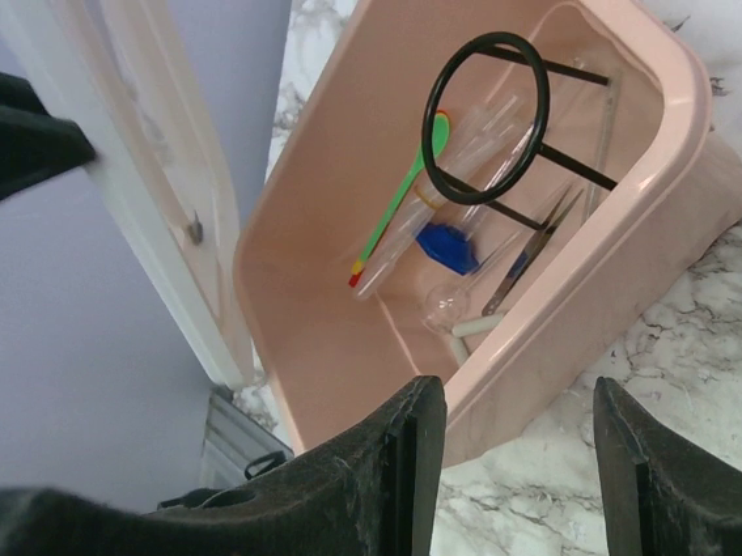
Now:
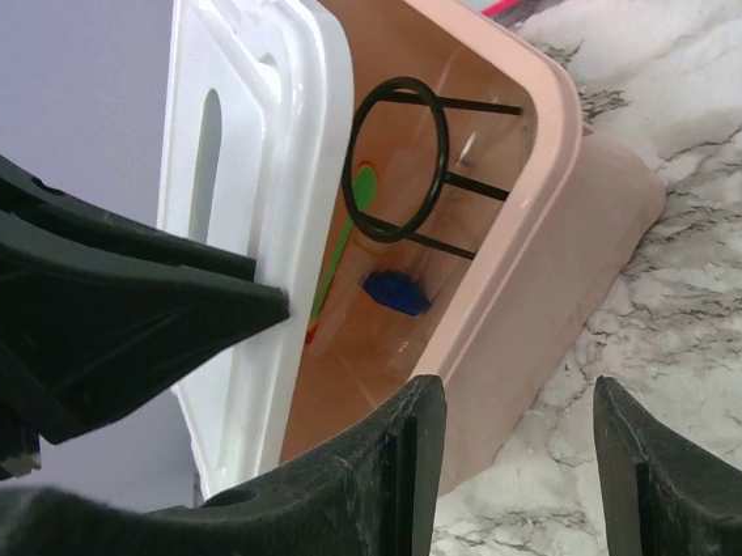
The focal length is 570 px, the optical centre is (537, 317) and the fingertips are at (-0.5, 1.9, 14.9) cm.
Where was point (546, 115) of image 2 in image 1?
[674, 106]
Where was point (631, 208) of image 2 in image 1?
[719, 208]
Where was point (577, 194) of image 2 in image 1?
[684, 193]
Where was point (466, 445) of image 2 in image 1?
[495, 414]
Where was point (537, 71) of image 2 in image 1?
[672, 57]
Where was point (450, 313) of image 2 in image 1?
[525, 299]
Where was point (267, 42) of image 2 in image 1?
out of view
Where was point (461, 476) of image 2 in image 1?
[485, 443]
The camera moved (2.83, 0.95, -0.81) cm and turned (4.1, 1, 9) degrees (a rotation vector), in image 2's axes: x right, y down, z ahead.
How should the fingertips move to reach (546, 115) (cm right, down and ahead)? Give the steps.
Same point in image 1: (674, 106)
Lens distortion: small
Without the rotation = (674, 106) rotated by (-4.1, -1, -9) degrees = (630, 134)
Disparity in x = 630 − 546 = 84 px
Pixels from centre = 630 − 537 = 93 px
Depth = (focal length × move right − pixels from centre × move ahead) / disparity = (570 × 2.83 − 93 × (-0.81)) / 84 = (1613.1 − (-75.33)) / 84 = 1688.43 / 84 = 20.1 cm
Right of the camera = (x − centre x) × depth / focal length = (546 − 537) × 20.1 / 570 = 0.3 cm
Down from the camera = (y − centre y) × depth / focal length = (115 − 317) × 20.1 / 570 = -7.1 cm
From the fingertips = (right, down, depth) − fingertips = (0.3, -7.1, 20.1) − (-0.5, 1.9, 14.9) = (0.8, -9.0, 5.2) cm
Between the fingers? no
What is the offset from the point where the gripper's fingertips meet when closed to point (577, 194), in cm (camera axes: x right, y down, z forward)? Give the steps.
Same point in image 1: (684, 193)
Lens distortion: small
Without the rotation = (684, 193) rotated by (-4.1, -1, -9) degrees = (654, 215)
Disparity in x = 654 − 577 = 77 px
Pixels from centre = 654 − 537 = 117 px
Depth = (focal length × move right − pixels from centre × move ahead) / disparity = (570 × 2.83 − 117 × (-0.81)) / 77 = (1613.1 − (-94.77)) / 77 = 1707.87 / 77 = 22.2 cm
Right of the camera = (x − centre x) × depth / focal length = (577 − 537) × 22.2 / 570 = 1.6 cm
Down from the camera = (y − centre y) × depth / focal length = (194 − 317) × 22.2 / 570 = -4.8 cm
From the fingertips = (right, down, depth) − fingertips = (1.6, -4.8, 22.2) − (-0.5, 1.9, 14.9) = (2.1, -6.7, 7.3) cm
Between the fingers? no
